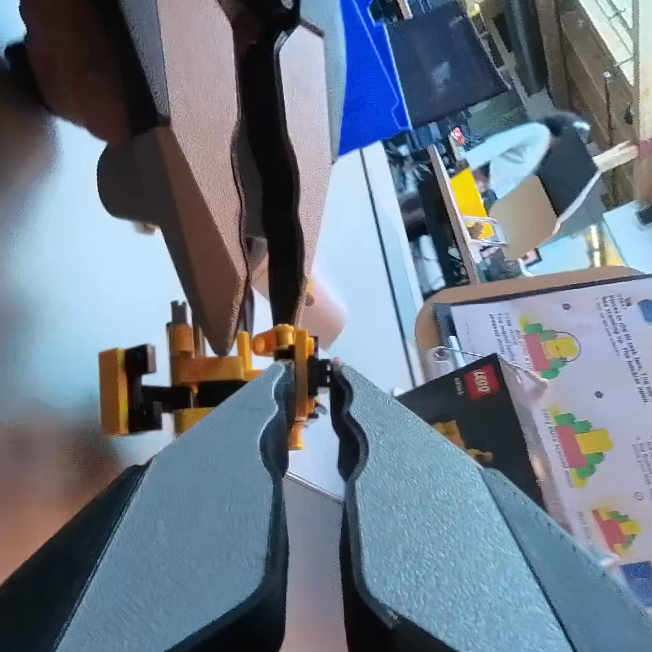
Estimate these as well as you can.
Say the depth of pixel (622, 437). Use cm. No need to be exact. 42
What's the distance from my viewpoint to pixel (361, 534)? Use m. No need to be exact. 0.08
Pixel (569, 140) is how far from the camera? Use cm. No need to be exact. 219
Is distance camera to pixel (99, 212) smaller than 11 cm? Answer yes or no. No.
